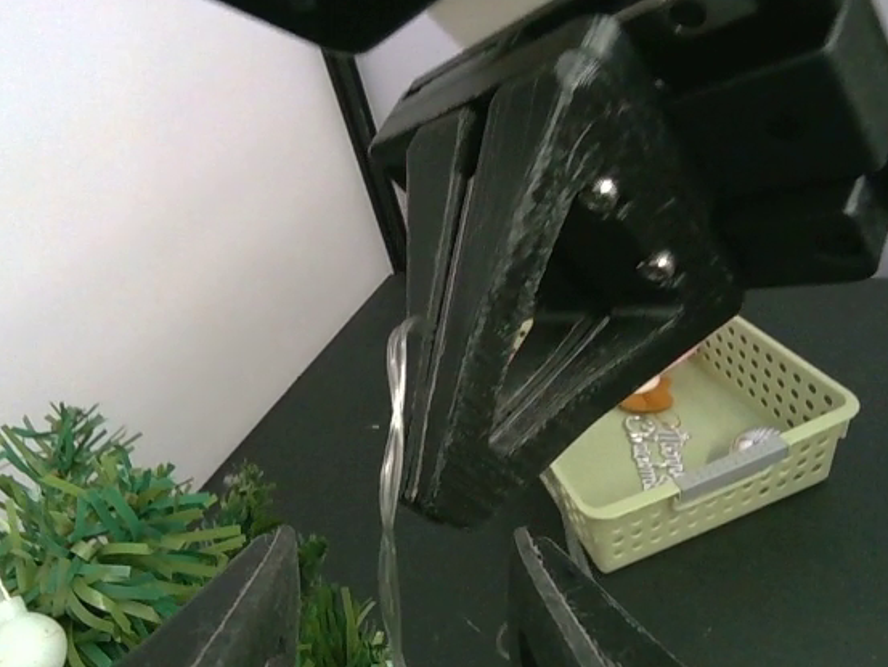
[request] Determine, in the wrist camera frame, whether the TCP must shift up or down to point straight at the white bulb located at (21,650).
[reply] Down
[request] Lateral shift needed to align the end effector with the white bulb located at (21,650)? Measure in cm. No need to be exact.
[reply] 7 cm left
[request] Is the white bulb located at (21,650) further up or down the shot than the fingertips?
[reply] Down
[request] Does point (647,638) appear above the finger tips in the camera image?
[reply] No
